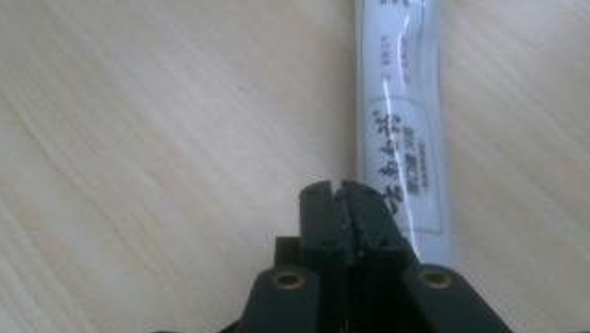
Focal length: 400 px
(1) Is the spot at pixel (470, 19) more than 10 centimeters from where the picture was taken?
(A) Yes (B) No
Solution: A
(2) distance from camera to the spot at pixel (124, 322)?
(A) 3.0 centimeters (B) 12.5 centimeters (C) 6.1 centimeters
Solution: B
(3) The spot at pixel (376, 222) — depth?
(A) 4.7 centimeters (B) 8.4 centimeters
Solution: B
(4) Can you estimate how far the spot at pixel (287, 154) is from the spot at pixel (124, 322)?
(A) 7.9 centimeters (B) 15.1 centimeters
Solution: A
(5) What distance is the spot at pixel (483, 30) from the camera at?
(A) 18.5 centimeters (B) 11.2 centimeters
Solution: A
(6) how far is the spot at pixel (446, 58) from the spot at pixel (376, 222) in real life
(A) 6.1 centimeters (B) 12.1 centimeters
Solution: B
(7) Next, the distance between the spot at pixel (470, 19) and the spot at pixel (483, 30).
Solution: 0.8 centimeters
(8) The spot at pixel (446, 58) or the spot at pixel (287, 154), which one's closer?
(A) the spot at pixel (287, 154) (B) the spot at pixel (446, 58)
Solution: A
